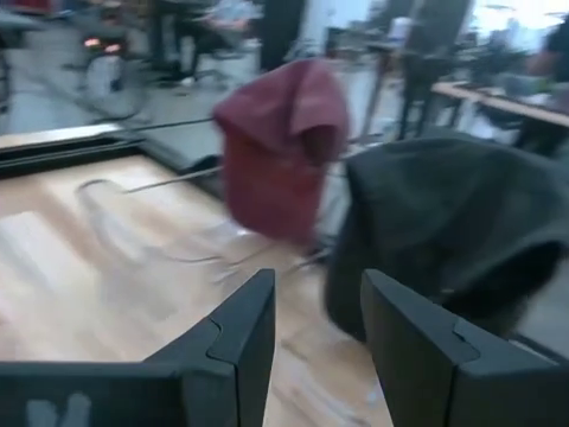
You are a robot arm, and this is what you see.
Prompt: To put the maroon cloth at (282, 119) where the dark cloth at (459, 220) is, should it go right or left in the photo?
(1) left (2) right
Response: 2

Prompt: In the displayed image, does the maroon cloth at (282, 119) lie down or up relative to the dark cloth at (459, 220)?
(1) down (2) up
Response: 2

